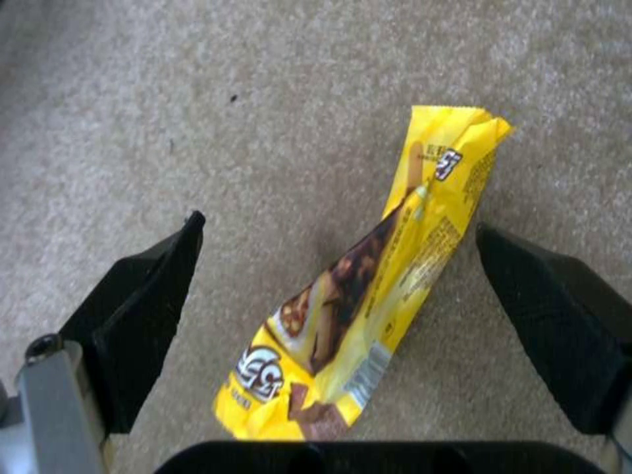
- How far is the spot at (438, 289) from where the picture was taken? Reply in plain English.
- The range from the camera to the spot at (438, 289) is 19.7 centimeters.
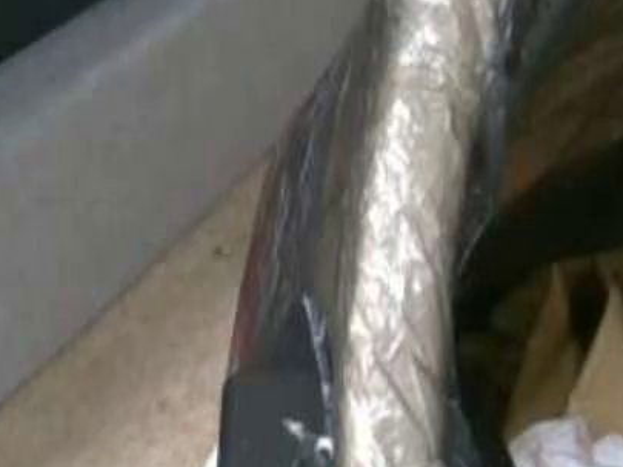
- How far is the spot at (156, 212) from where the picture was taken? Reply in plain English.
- The range from the camera to the spot at (156, 212) is 57.3 centimeters.
